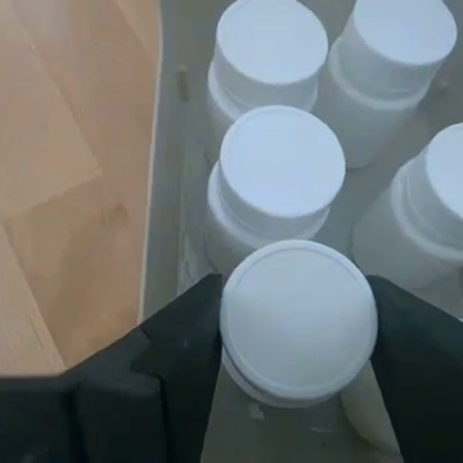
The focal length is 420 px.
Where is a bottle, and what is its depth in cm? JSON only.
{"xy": [462, 197], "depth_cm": 12.5}
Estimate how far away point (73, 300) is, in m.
0.169
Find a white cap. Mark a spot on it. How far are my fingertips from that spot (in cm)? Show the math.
Where the fingertips would meet: at (293, 302), depth ~ 10.9 cm
White cap: at (299, 314), depth ~ 9.5 cm
Ahead = object depth - fingertip depth = 9.5 - 10.9 = -1.4 cm
Right of the fingertips ~ 0.0 cm
Down from the fingertips ~ 0.0 cm
Total distance = sqrt(ahead**2 + right**2 + down**2) = sqrt((-1.4)**2 + 0.0**2 + 0.0**2) = 1.4 cm
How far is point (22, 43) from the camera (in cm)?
21.2
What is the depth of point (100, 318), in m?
0.168
